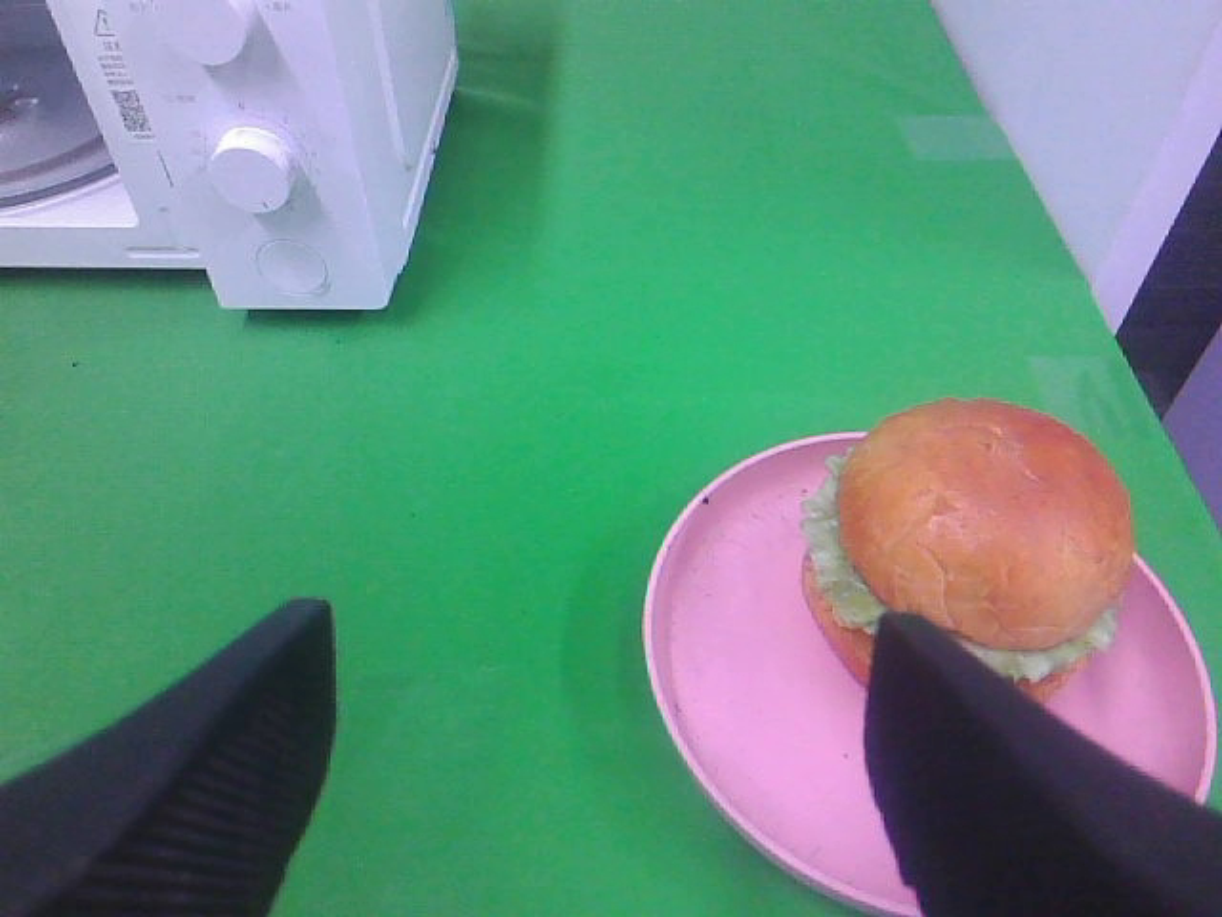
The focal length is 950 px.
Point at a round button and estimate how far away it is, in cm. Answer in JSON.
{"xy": [291, 266], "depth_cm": 49.6}
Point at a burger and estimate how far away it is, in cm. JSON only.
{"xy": [978, 516], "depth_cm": 31.9}
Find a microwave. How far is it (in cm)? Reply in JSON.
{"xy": [249, 142], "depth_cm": 43.3}
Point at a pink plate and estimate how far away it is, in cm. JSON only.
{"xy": [760, 707], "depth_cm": 37.2}
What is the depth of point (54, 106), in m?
0.600
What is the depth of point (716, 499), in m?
0.415
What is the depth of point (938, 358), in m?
0.512
